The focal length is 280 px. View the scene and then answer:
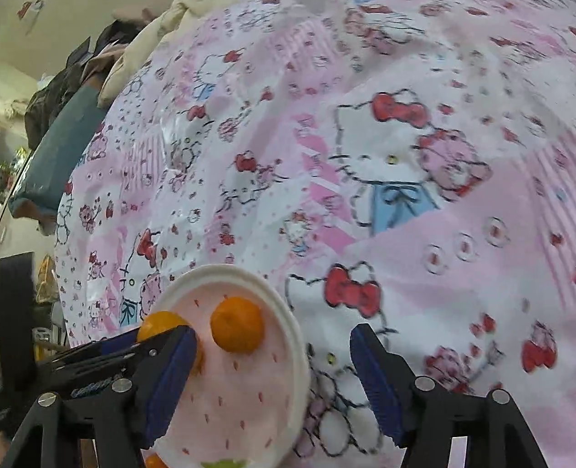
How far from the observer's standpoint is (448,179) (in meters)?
0.169

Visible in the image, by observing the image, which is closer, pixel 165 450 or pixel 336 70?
pixel 165 450

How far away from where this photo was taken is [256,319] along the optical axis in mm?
203

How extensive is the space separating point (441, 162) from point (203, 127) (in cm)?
30.5

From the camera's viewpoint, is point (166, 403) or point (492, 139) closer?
point (166, 403)

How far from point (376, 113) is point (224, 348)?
23.6 centimetres

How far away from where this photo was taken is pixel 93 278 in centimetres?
35.8

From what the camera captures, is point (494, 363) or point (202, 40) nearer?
point (494, 363)

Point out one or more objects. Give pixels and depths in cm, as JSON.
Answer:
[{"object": "blue cushion", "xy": [57, 154], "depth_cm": 42.7}, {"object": "held orange", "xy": [156, 323], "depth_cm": 21.2}, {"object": "small orange", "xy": [237, 326], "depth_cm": 19.9}]

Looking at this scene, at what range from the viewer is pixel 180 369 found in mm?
90

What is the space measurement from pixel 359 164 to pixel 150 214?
29.3cm

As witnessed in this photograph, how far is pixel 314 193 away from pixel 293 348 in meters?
0.125

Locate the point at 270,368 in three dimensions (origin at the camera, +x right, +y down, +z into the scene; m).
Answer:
(-0.013, 0.105, 0.202)

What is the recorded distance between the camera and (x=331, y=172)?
0.764 feet

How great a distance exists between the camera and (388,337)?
15.5 cm

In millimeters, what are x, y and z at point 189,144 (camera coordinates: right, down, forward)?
(-136, -127, 365)

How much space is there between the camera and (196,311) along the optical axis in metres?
0.259

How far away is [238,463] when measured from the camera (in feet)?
0.530
